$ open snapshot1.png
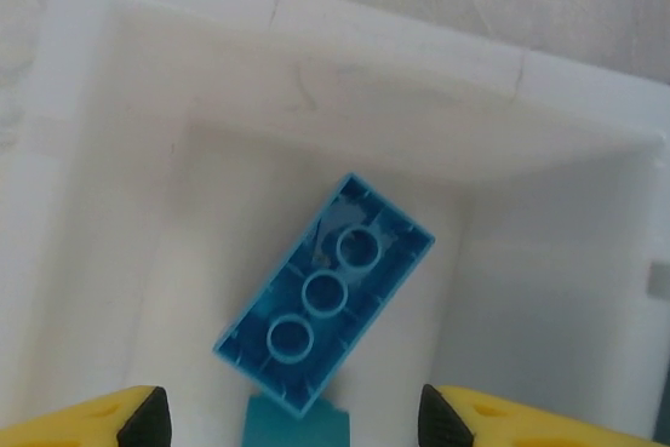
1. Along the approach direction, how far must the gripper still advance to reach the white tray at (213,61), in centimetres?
3.0 centimetres
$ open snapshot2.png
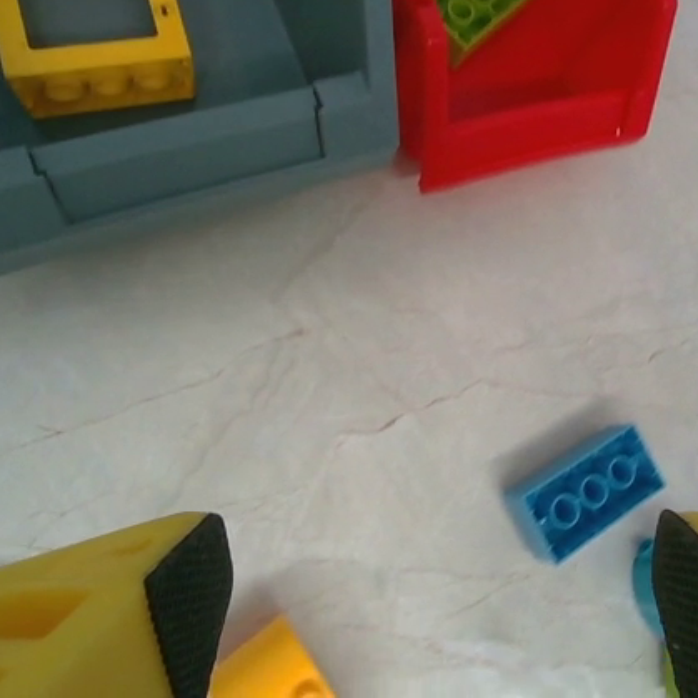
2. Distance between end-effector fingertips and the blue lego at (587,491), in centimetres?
20.6 centimetres
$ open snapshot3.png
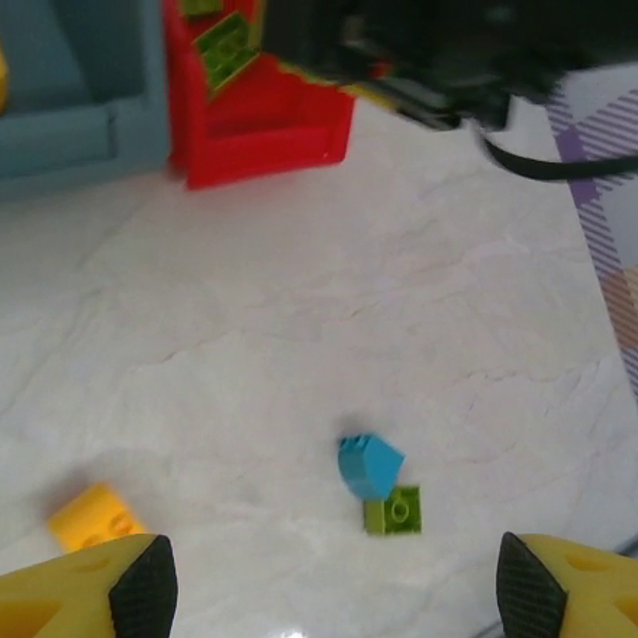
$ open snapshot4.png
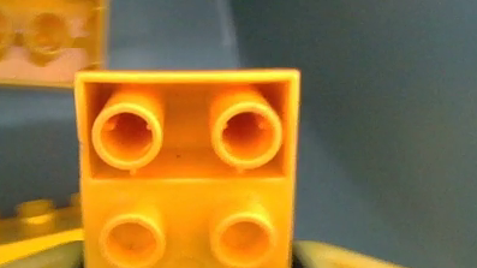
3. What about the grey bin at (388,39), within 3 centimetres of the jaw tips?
nope
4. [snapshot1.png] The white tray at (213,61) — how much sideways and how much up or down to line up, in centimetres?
left 1.6 centimetres, up 6.2 centimetres
